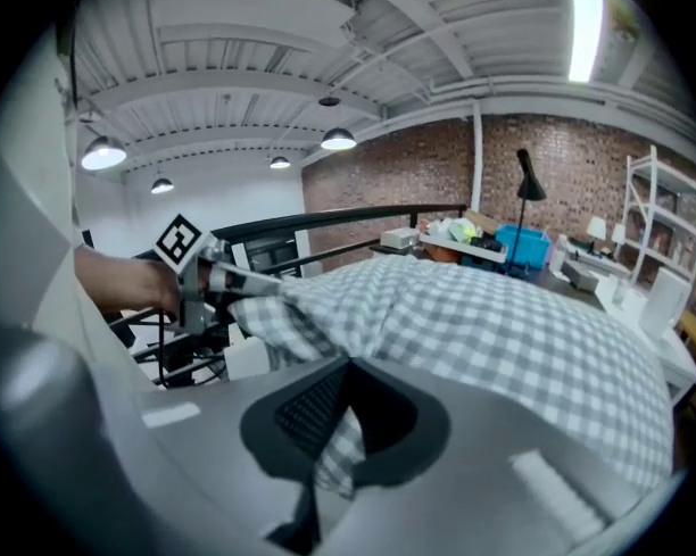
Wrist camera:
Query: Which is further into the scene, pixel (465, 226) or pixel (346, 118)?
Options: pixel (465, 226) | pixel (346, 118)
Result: pixel (346, 118)
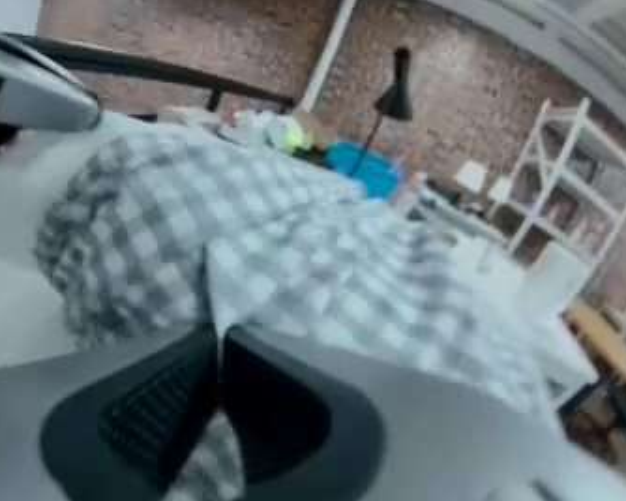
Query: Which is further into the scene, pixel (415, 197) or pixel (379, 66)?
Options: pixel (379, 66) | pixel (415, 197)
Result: pixel (379, 66)
